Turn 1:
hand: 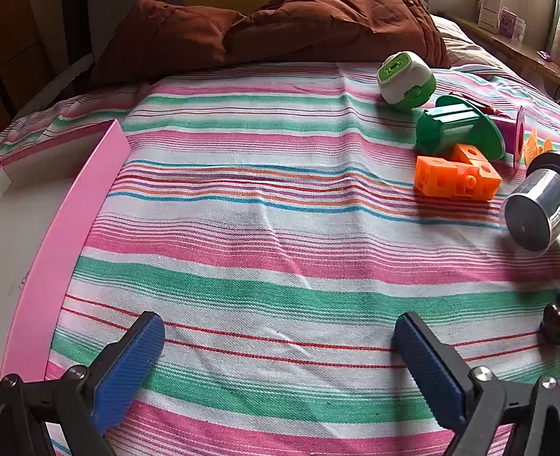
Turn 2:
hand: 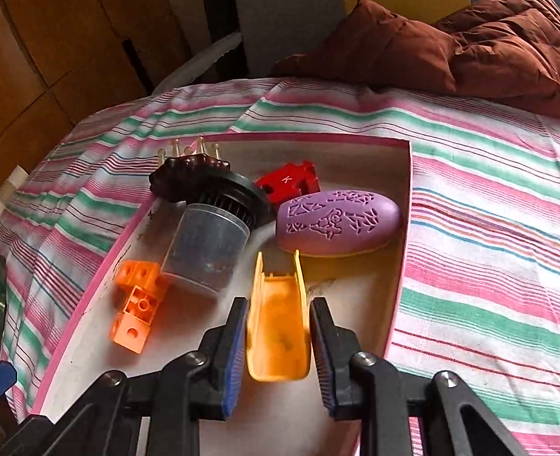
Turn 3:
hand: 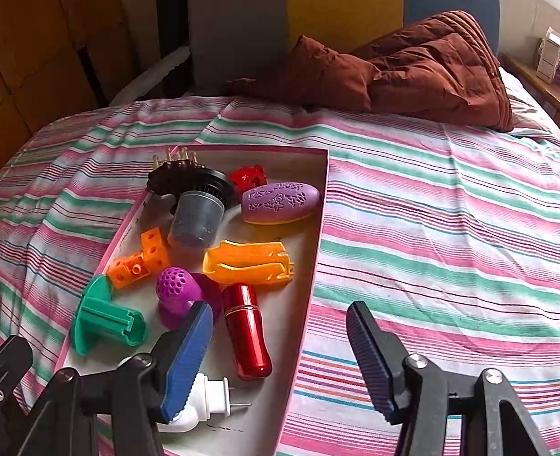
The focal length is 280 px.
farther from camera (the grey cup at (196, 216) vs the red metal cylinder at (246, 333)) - The grey cup.
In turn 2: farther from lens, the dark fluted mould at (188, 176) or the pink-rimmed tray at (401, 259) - The dark fluted mould.
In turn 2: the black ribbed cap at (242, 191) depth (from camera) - 6.3 inches.
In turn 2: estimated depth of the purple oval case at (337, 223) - 5.9 inches.
